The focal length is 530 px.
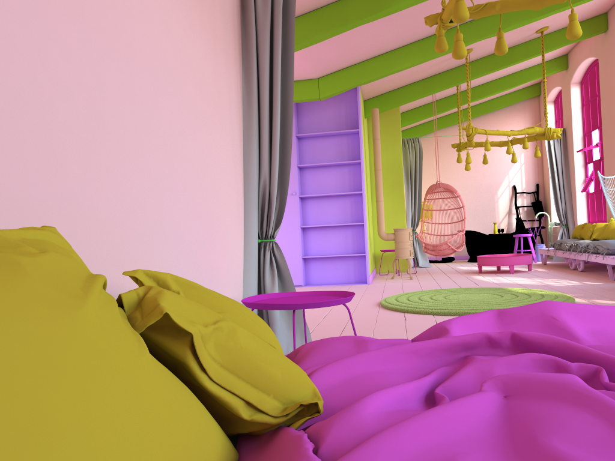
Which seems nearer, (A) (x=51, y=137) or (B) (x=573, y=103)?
(A) (x=51, y=137)

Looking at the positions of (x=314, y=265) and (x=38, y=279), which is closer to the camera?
(x=38, y=279)

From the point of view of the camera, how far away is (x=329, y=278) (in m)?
8.35

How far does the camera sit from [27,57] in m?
1.47

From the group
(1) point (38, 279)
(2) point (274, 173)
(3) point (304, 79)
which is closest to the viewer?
(1) point (38, 279)

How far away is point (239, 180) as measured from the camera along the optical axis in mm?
3429

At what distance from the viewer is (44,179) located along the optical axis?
1.52 m

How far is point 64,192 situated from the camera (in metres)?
1.61

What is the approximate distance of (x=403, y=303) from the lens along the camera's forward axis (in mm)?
5352

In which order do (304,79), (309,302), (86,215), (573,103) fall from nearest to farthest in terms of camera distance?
1. (86,215)
2. (309,302)
3. (304,79)
4. (573,103)

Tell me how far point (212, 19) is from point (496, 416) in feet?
8.93

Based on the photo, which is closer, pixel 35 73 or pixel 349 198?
pixel 35 73

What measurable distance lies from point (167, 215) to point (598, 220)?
385 inches

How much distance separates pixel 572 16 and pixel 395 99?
5.57 meters

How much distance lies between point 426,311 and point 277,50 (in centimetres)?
266

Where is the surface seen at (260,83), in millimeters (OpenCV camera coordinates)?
(-316, -1027, 3574)

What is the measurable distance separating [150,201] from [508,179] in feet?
39.7

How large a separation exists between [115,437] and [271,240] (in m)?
2.88

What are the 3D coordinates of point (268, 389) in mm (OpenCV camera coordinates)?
(-87, 343, 1195)

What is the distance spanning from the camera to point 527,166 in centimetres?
1279

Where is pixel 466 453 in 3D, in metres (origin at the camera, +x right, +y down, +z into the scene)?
(0.28, 0.38, 0.94)

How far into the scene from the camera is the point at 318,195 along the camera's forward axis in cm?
814

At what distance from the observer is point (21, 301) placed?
0.76m
